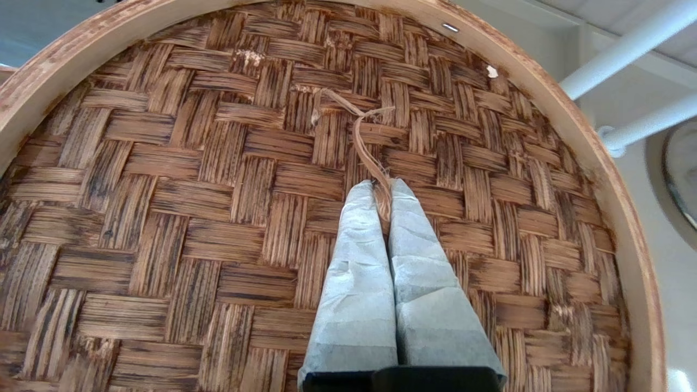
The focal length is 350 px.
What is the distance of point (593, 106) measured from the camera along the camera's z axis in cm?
60.6

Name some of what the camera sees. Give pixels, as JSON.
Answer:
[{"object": "thin bamboo handle strip", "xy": [359, 135]}]

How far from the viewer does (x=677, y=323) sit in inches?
21.80
